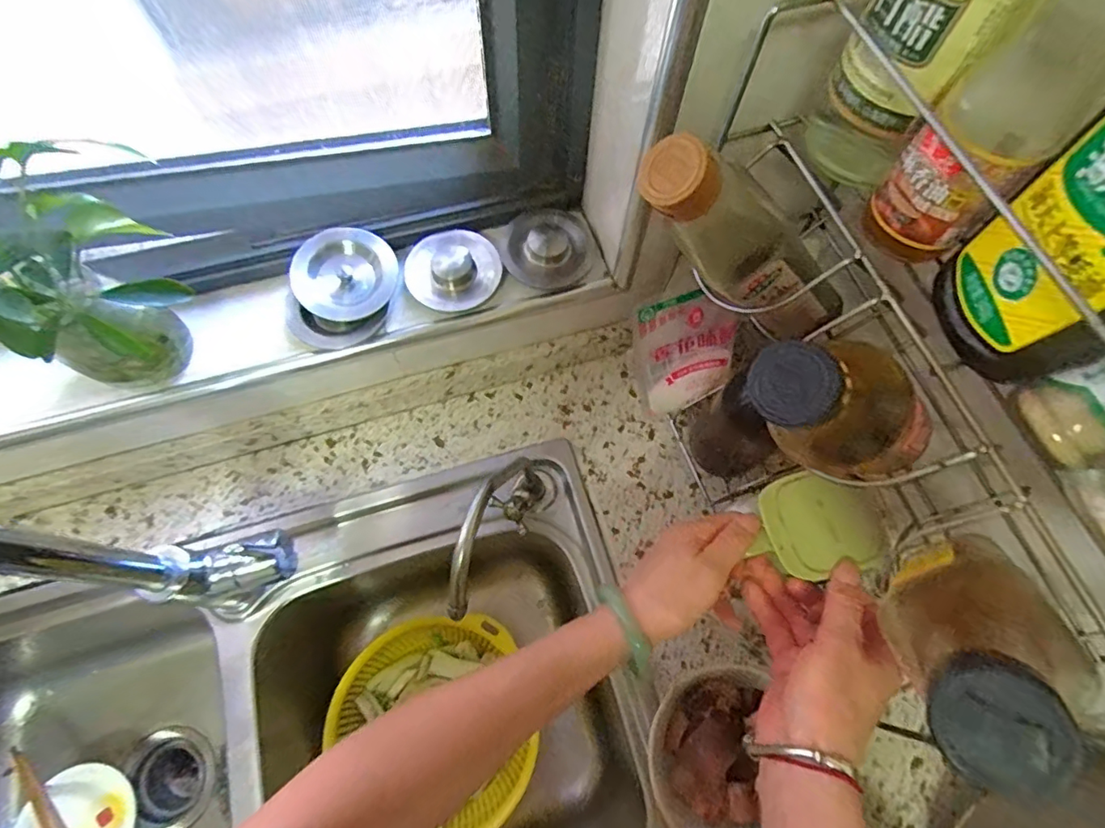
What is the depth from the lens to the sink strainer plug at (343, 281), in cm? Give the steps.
Opposite edges: (288, 275), (400, 275)
True span across the view ≈ 9.4 cm
Apparent span = 400 - 288 = 112 px
Focal length ≈ 530 px
Distance from the camera = focal length * true span / apparent span = 530 * 9.4 / 112 = 44.5 cm
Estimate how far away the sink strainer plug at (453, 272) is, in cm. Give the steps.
Opposite edges: (403, 271), (503, 271)
True span across the view ≈ 8.9 cm
Apparent span = 503 - 403 = 100 px
Distance from the camera = focal length * true span / apparent span = 530 * 8.9 / 100 = 47.2 cm
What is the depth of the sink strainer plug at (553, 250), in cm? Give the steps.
Opposite edges: (500, 250), (593, 250)
True span across the view ≈ 8.4 cm
Apparent span = 593 - 500 = 93 px
Distance from the camera = focal length * true span / apparent span = 530 * 8.4 / 93 = 47.9 cm
